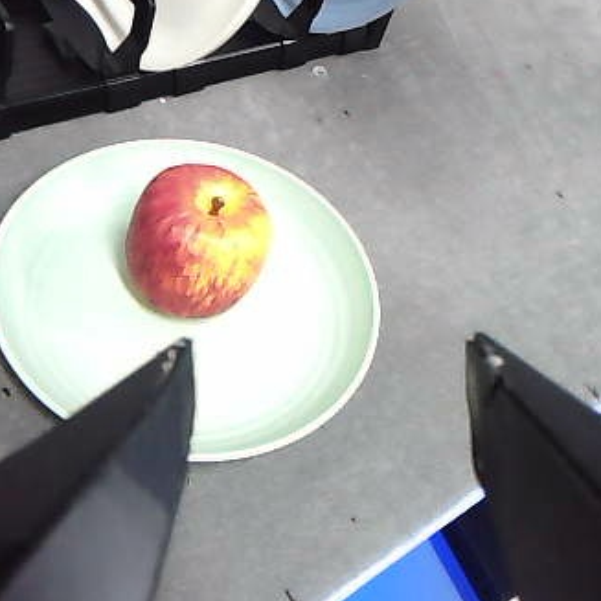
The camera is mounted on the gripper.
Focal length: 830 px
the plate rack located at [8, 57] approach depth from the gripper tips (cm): 34
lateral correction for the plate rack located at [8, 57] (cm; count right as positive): -18
